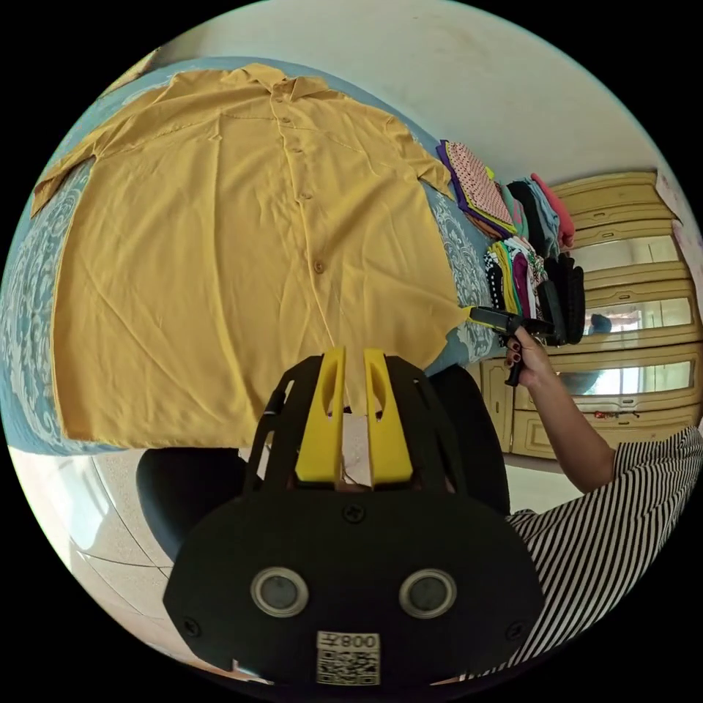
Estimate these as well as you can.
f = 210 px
At what distance from the camera does the surface at (522, 446) appear? Answer in centimeters. 125.4 cm.
In the actual world, the surface at (221, 513) is how far from the surface at (288, 277)? Answer in centimeters. 25.4 cm.
Is the camera closer to the surface at (221, 513) than to the surface at (288, 277)? Yes or no? Yes.
How much distance separates the camera from the surface at (231, 243)? Answer in centimeters. 20.3 cm.
which of the surface at (340, 220) and the surface at (216, 343) does the camera see from farther away The surface at (340, 220).
